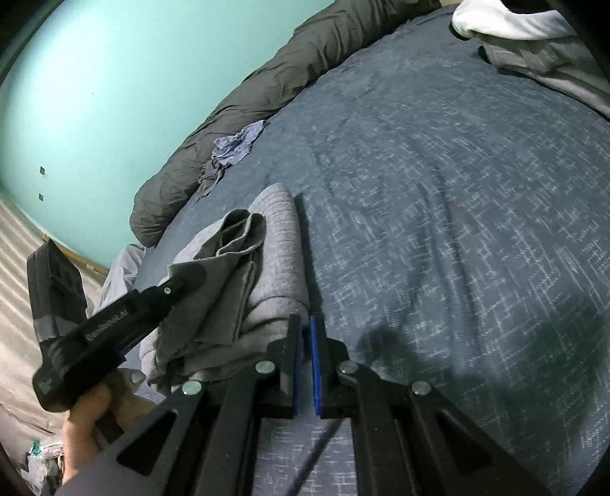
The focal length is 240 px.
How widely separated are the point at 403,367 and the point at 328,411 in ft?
0.28

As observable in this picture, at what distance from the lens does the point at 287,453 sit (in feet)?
0.43

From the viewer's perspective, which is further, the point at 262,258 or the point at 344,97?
the point at 344,97

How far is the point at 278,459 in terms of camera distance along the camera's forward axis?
0.434 ft

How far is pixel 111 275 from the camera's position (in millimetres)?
1245

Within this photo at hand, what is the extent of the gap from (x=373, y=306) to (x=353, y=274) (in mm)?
35

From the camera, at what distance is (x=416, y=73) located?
26.7 centimetres

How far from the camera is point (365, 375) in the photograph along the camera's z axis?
0.07 metres

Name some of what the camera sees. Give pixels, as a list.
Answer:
- plain turquoise wall (114, 95)

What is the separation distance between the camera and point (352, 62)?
0.52 metres

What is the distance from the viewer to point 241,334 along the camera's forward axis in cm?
17.4

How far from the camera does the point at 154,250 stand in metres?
1.00

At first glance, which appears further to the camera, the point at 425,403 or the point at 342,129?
the point at 342,129

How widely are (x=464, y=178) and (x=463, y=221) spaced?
0.04 metres

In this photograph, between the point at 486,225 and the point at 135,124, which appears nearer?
the point at 486,225

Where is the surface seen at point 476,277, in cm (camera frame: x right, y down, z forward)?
(10.3, 0.9, 11.2)

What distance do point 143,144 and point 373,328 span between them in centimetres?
141.0

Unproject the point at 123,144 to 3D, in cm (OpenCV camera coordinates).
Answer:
(-103.9, -66.8, 91.4)
